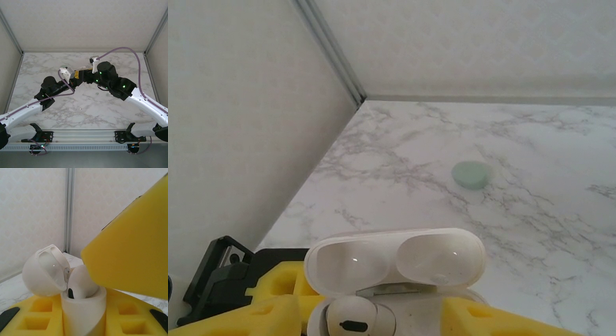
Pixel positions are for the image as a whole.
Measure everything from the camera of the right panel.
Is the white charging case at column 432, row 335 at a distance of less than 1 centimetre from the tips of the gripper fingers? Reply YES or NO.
NO
